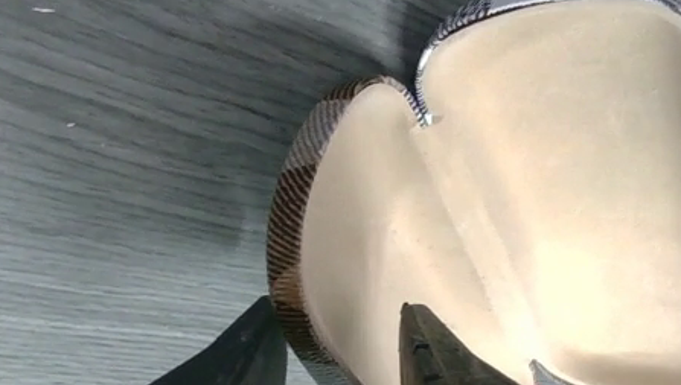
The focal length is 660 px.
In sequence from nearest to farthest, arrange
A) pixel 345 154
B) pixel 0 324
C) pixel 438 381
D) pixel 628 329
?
pixel 438 381 → pixel 345 154 → pixel 0 324 → pixel 628 329

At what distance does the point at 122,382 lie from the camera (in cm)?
16.8

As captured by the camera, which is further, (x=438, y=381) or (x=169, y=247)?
(x=169, y=247)

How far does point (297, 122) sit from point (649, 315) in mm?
107

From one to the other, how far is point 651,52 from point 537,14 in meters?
0.020

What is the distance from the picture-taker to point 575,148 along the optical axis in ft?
0.453

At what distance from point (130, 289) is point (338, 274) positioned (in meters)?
0.057

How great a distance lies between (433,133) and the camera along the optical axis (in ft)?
0.466

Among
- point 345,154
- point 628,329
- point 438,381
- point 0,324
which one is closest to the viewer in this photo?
point 438,381

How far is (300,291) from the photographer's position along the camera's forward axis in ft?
0.360

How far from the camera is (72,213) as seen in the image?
13.7cm

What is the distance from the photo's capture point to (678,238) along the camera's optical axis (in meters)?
0.146

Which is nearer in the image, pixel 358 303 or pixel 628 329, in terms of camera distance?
pixel 358 303

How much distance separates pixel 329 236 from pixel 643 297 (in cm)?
9.7

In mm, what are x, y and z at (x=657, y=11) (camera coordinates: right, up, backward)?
(49, 28, -102)

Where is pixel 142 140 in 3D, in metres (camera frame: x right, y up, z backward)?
(-0.040, 0.010, -0.134)

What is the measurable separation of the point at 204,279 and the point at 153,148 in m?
0.039

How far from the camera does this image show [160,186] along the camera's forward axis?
141mm

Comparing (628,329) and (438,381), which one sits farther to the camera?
(628,329)

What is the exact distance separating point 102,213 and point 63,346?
39mm

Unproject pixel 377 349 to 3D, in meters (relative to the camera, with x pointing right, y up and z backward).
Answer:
(0.008, -0.032, -0.134)

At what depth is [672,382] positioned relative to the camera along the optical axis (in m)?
0.187

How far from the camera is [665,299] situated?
0.541ft
